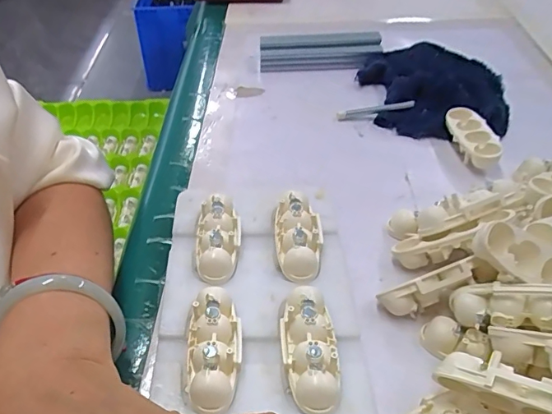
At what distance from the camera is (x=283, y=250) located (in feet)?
0.885

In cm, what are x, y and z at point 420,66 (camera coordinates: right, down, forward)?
(12.7, -12.4, 45.7)

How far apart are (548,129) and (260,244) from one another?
27.4 centimetres

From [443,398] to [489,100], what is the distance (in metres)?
0.269

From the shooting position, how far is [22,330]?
0.176m

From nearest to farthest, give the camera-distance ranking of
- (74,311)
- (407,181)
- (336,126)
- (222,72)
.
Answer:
(74,311), (407,181), (336,126), (222,72)

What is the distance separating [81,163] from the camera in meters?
0.297

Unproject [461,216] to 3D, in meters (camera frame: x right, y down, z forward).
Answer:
(0.102, 0.006, 0.282)

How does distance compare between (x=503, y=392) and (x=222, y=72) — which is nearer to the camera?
(x=503, y=392)

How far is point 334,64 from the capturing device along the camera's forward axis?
48.7cm

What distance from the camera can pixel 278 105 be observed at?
17.00 inches

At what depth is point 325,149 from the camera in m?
0.390

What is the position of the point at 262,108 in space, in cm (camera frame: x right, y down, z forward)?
(-1.3, -8.7, 43.2)

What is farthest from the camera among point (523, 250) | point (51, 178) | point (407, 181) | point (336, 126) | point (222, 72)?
point (222, 72)

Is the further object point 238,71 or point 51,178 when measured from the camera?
point 238,71

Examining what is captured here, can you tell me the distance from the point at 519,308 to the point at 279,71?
328mm

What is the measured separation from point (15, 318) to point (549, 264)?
24.8cm

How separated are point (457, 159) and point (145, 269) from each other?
246mm

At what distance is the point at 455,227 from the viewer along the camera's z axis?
281 mm

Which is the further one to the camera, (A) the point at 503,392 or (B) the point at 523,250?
(B) the point at 523,250

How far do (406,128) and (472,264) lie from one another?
0.179 m

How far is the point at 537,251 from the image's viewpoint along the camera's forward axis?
0.244m

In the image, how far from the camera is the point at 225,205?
0.285m
